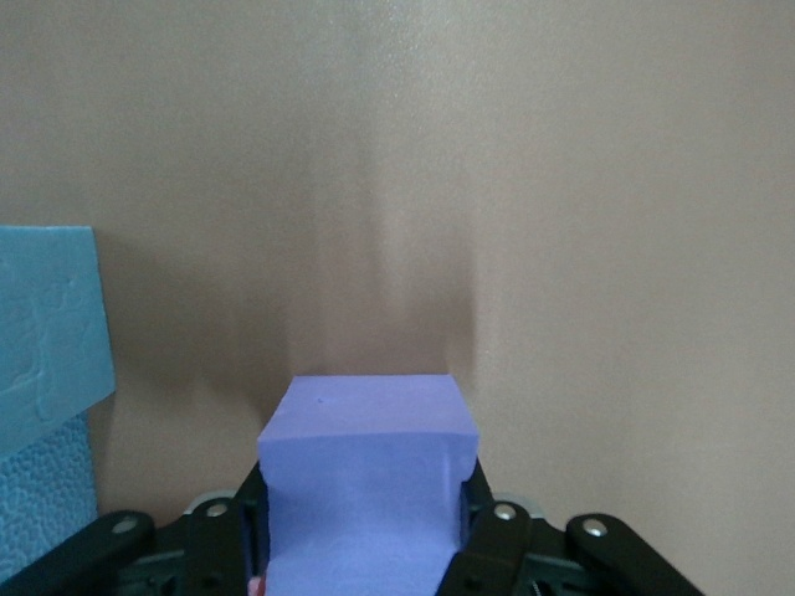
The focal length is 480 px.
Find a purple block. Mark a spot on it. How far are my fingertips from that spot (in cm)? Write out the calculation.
Where the fingertips would meet: at (371, 485), depth ≈ 16.4 cm
Purple block: at (368, 456), depth ≈ 13.0 cm
Forward = object depth − fingertip depth = 13.0 − 16.4 = -3.4 cm
Right of the fingertips ≈ 0.1 cm
Down from the fingertips ≈ -2.1 cm
Straight-line distance = √(forward² + right² + down²) = √((-3.4)² + 0.1² + (-2.1)²) = 4.0 cm
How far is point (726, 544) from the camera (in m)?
0.207
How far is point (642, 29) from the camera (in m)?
0.173
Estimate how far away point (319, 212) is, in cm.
17.0
